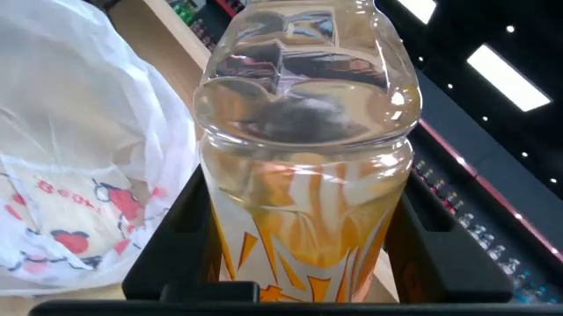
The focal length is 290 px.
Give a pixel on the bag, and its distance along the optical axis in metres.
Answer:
[79, 167], 0.327 metres

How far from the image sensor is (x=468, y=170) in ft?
6.851

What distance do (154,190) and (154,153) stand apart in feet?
0.172

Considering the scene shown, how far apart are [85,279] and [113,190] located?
15.8 centimetres

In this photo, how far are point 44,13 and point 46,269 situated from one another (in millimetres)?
236

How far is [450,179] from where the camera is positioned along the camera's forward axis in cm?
215.9

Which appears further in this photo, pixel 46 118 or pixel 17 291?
pixel 46 118

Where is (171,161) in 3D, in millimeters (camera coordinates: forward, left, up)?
(373, 142, -4)

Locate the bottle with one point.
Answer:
(307, 183)

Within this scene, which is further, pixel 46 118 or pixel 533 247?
pixel 533 247

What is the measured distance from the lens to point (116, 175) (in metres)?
0.362

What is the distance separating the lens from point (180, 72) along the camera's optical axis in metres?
0.568

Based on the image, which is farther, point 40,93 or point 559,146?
point 559,146

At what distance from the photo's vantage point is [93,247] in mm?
270

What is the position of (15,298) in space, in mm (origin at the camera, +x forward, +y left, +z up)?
(199, 185, -99)

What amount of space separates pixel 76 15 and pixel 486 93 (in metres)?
2.633

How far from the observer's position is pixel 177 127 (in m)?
0.379

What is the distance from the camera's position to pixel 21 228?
0.198 meters

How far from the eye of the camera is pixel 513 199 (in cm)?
209.6
